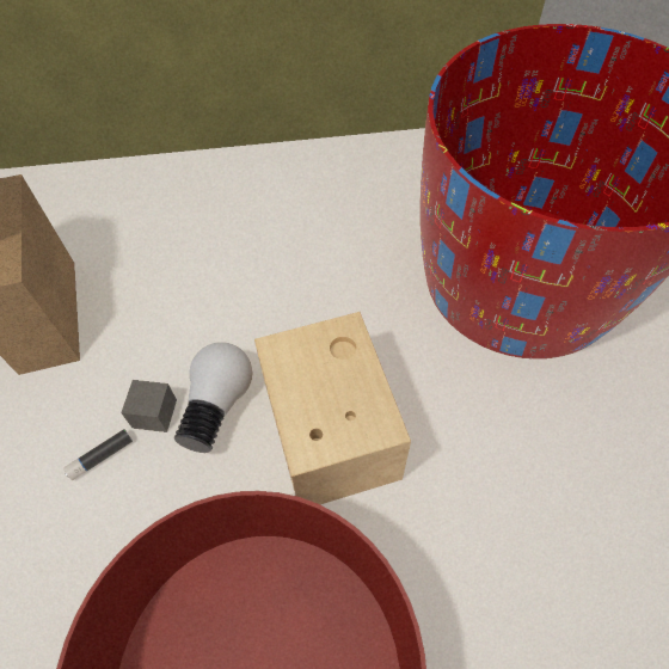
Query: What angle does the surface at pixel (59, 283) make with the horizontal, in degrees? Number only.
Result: 90
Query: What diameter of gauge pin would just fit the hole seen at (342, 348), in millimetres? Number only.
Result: 16
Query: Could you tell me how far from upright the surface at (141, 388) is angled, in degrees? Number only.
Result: 90
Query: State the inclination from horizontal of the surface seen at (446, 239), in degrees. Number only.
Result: 87
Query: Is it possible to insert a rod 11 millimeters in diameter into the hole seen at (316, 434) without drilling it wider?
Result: No
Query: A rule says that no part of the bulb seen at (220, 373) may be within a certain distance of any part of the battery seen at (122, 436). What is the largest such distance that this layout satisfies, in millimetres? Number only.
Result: 36
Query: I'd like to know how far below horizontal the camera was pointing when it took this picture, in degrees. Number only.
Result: 58
